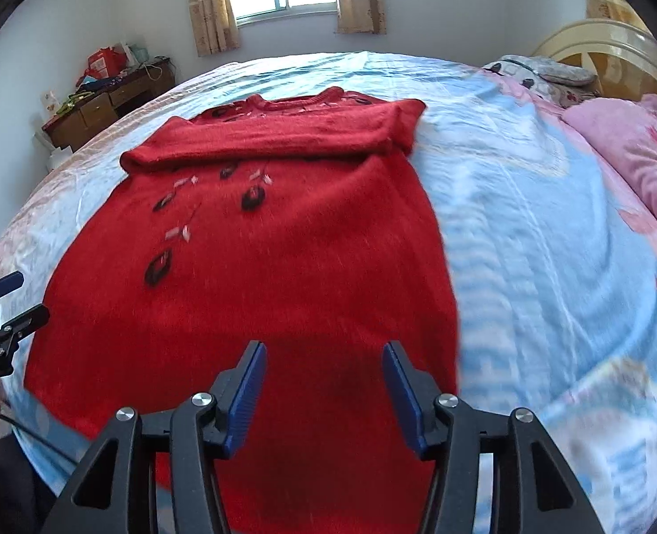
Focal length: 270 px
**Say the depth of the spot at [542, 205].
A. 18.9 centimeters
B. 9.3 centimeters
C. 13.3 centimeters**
A

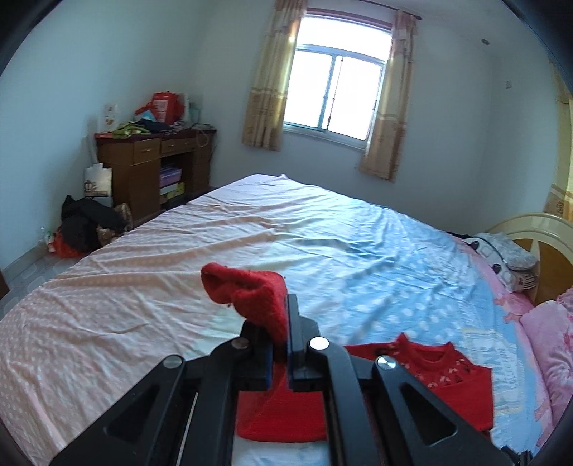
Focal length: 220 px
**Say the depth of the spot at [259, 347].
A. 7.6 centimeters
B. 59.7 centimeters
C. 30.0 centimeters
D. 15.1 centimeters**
A

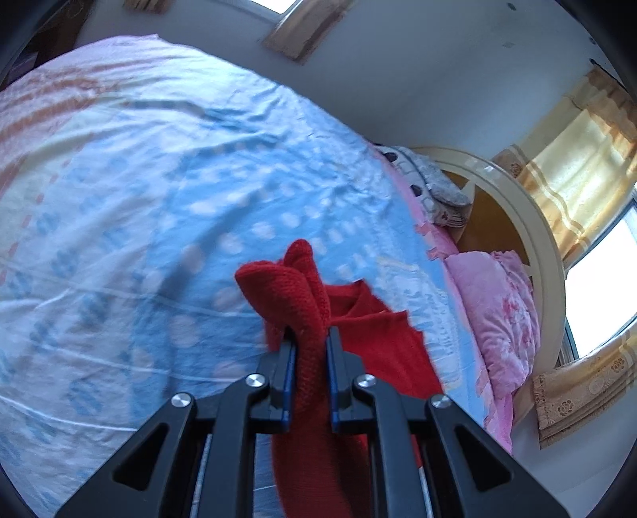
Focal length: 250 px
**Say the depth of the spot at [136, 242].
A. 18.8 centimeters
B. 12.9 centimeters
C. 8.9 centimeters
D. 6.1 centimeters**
A

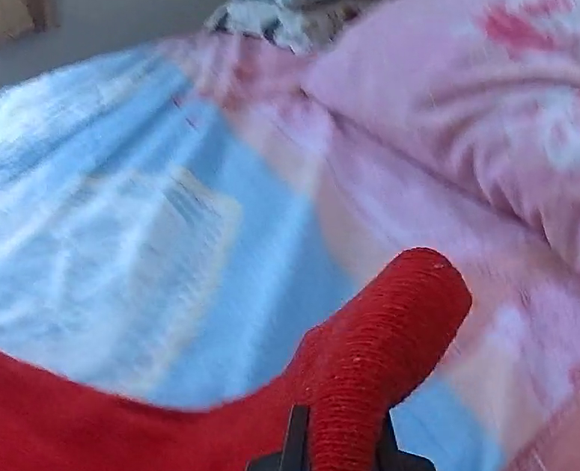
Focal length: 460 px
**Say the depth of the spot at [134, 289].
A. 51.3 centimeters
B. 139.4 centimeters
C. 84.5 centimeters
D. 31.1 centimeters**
D

